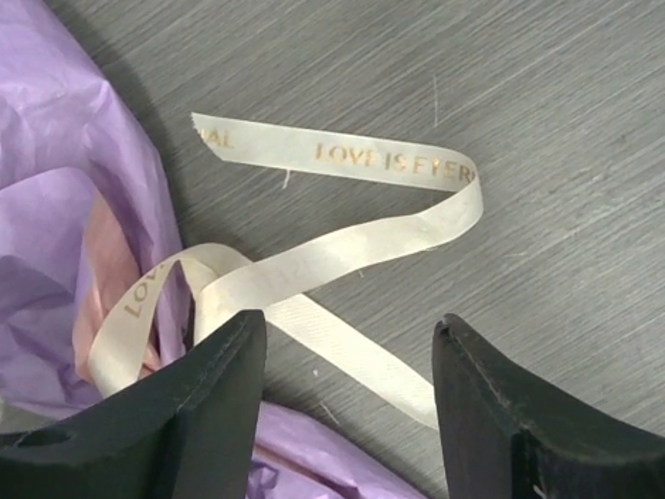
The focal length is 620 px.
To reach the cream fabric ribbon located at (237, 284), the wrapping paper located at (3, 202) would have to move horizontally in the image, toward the right.
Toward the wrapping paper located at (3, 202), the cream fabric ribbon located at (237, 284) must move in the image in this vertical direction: up.
